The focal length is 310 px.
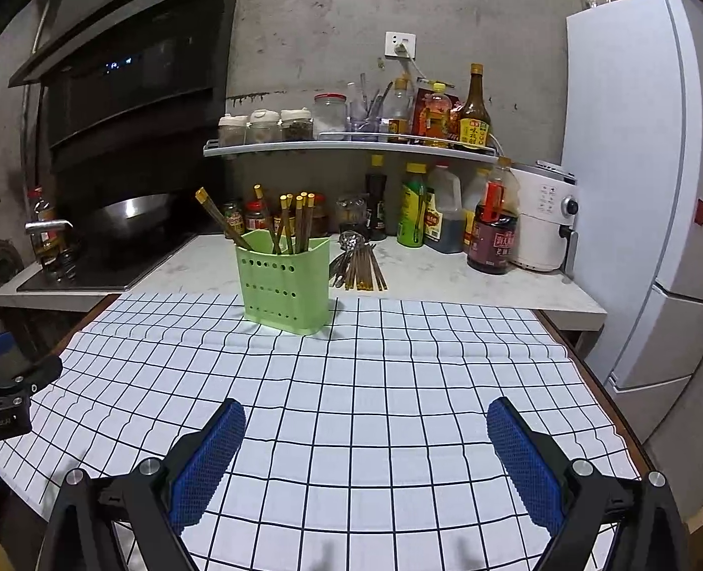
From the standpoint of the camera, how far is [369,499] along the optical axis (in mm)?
228

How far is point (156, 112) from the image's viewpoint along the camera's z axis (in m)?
0.730

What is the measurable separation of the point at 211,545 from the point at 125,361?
325 millimetres

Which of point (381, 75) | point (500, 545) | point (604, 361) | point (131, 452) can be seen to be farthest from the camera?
point (381, 75)

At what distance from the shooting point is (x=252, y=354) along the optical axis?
1.352 feet

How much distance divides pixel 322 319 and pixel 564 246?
69.1 centimetres

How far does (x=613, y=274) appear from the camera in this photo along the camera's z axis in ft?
1.852

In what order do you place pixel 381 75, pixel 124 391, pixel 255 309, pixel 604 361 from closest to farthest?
pixel 124 391 → pixel 255 309 → pixel 604 361 → pixel 381 75

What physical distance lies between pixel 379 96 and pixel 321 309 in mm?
584

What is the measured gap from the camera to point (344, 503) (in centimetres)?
22.4

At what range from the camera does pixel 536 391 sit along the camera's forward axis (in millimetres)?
349

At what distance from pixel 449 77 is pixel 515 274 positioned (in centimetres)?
60.2

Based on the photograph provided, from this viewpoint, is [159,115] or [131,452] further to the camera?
[159,115]

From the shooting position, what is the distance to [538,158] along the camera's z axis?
0.800m

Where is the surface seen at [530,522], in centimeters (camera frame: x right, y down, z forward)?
(16.6, 21.5, 18.4)

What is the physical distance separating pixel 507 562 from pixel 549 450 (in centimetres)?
21.7

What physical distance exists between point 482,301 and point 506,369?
22.3cm

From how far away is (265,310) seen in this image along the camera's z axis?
475 mm

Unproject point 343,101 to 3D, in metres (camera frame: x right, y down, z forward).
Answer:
(-0.025, -0.486, 0.707)

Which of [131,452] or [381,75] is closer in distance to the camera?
[131,452]

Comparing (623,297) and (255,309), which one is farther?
(623,297)

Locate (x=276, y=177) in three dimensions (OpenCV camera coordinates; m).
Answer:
(-0.229, -0.330, 0.878)

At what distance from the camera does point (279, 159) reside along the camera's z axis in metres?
0.852
